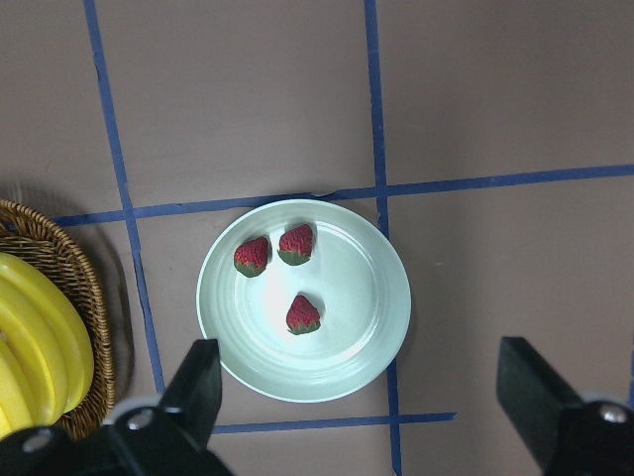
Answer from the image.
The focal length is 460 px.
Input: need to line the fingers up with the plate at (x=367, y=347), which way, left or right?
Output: right
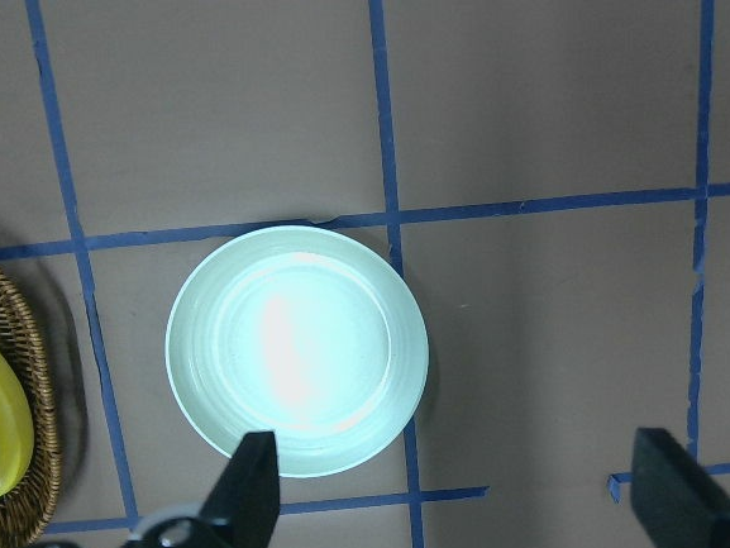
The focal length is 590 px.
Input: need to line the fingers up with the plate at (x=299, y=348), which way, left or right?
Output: left
